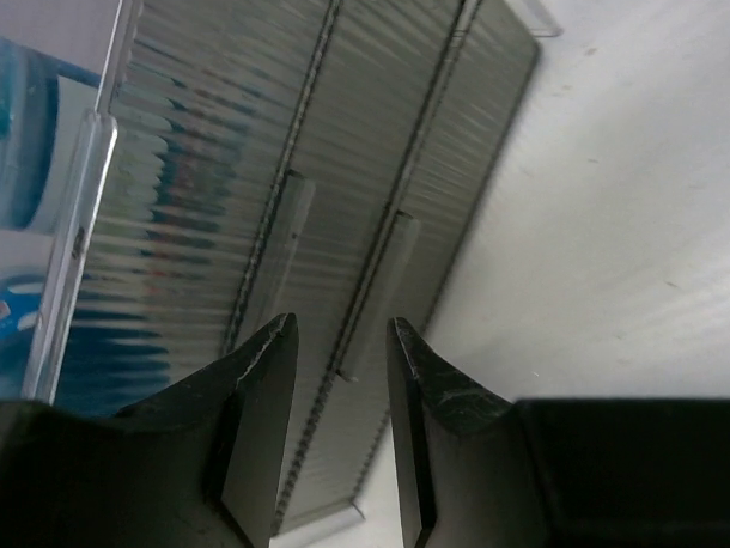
**What's the front-to-back distance from the surface at (x=478, y=533) to the surface at (x=494, y=379), relative to the camera (cm)? Answer in a sentence.**
Along the viewing axis, the surface at (x=494, y=379) lies beyond the surface at (x=478, y=533) by 14.9 cm.

**Let me know the depth of the surface at (x=239, y=91). In cm, please. Answer in a sentence.**
The range from the camera to the surface at (x=239, y=91) is 12.1 cm.

**Is the surface at (x=293, y=530) nearer than 12 cm to the camera or not? True or false?**
false

**Say the depth of the surface at (x=257, y=284). In cm, please. Tell me briefly.**
The surface at (x=257, y=284) sits 14.7 cm from the camera.

